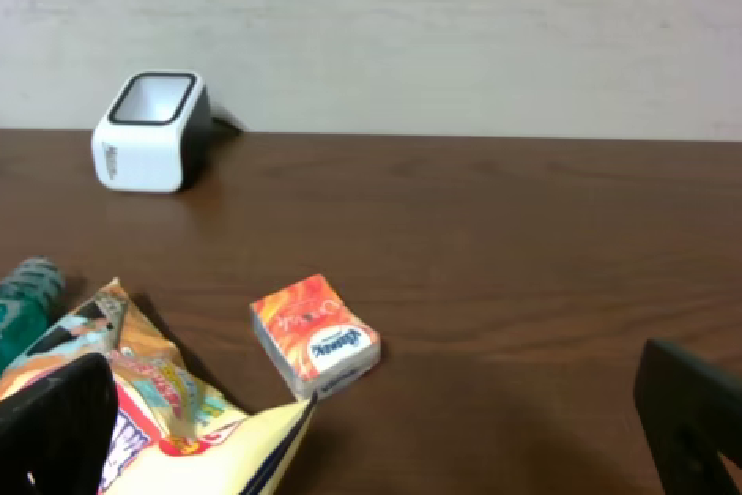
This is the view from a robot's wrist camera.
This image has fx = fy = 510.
> Which direction in the picture, left or right, would the packet @ 189,445 travel if it were pushed directly toward the gripper?
right
> Looking from the camera, where would a wedge on the orange Kleenex pack @ 323,346 stop it from drifting sideways into the packet @ 189,445, left or right?
left
